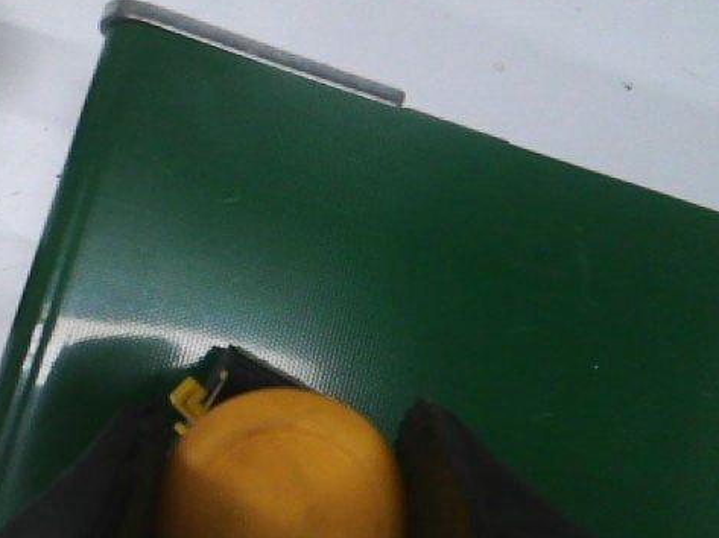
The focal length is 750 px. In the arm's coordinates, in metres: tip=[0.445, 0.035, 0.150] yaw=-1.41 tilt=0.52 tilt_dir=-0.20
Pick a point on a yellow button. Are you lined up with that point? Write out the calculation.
Yellow button: at (280, 511)
Going straight down, the gripper lands at: (281, 502)
Offset right in the image ≈ -0.003 m
Offset up in the image ≈ 0.000 m
Image right, in the arm's axes = (cos(yaw), sin(yaw)) = (cos(-1.41), sin(-1.41)) = (0.160, -0.987)
Image up, in the arm's axes = (-sin(yaw), cos(yaw)) = (0.987, 0.160)
Move = offset right * image right + offset up * image up = -0.003 * (0.160, -0.987) + 0.000 * (0.987, 0.160) = (0.000, 0.003) m
Goal = tip + move = (0.445, 0.035) + (0.000, 0.003) = (0.445, 0.038) m
Length of the move = sqrt(0.000^2 + 0.003^2) = 0.003 m
Lined up (within 0.02 m)? 0.003 < 0.02, so yes
